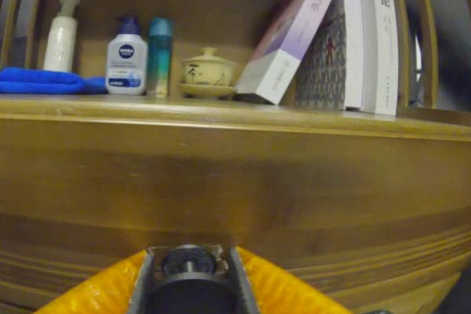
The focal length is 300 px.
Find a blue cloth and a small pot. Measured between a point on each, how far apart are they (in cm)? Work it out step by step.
Blue cloth: pixel (17, 80), depth ≈ 32.2 cm
Small pot: pixel (209, 69), depth ≈ 39.7 cm
Gap in the image plane ≈ 24.5 cm
Depth gap = 39.7 - 32.2 = 7.5 cm
Total distance = √(gap in the image plane² + depth gap²) = √(24.5² + 7.5²) = 25.6 cm
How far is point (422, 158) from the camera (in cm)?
14.1
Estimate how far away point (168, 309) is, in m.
0.105
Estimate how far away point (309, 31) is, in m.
0.303
